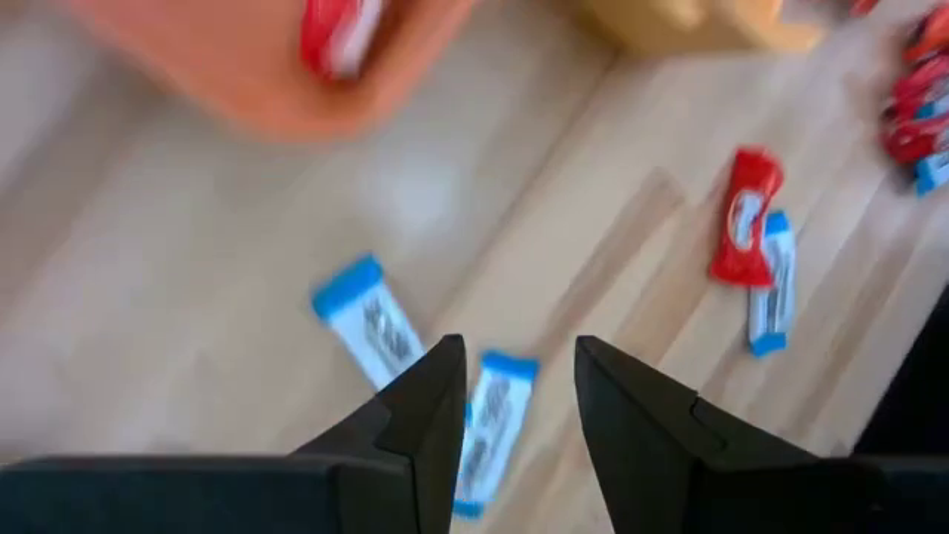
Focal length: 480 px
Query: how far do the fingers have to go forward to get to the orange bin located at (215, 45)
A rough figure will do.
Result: 10 centimetres
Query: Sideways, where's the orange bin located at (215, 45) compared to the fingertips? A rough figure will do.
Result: left: 11 centimetres
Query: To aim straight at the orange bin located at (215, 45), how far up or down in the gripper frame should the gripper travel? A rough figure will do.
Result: up: 7 centimetres
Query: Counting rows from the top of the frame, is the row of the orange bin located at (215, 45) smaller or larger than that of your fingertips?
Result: smaller
